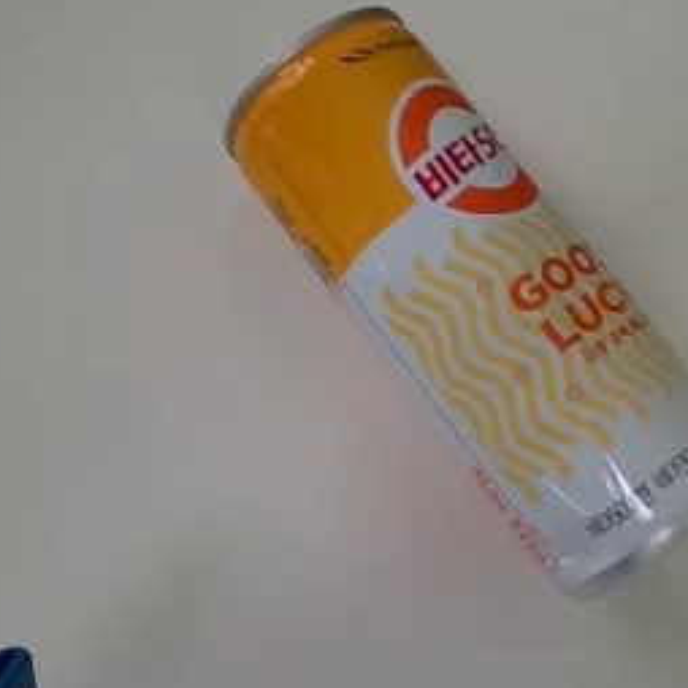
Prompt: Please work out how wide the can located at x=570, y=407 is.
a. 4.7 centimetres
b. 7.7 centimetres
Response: a

